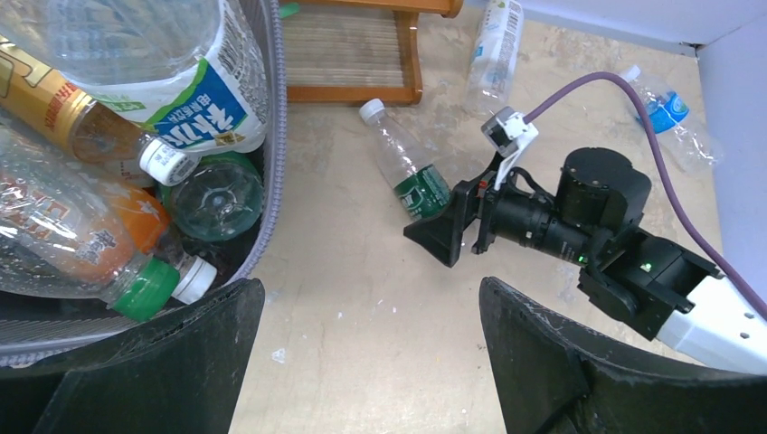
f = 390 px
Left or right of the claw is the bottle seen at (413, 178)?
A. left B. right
B.
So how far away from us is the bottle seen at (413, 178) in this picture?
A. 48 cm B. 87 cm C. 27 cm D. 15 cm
A.
